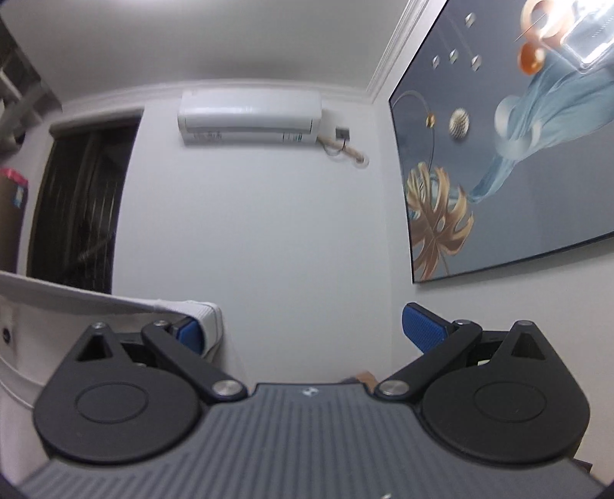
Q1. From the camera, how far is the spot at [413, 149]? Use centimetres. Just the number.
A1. 120.0

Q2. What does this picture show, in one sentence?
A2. It shows a gripper's view of an indoor room, looking up towards white walls with an appliance and artwork on them.

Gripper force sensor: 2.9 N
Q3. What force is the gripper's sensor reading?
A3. The gripper's force sensor reads 2.9 N.

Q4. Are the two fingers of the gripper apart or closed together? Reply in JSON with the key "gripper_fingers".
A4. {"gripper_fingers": "apart"}

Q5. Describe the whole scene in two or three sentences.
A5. A dark gripper fills the bottom of the view, with a piece of pale material by its left finger. Behind it is a room with white walls, a white air conditioner mounted high up and a dark window or doorway on the left. A large picture with a gold leaf and flowing pale blue shapes hangs on the right.

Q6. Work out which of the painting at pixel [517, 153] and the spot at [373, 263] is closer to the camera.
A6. painting at pixel [517, 153]

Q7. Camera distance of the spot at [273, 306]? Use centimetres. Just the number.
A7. 138.9

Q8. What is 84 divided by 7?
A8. 84 divided by 7 is 12.

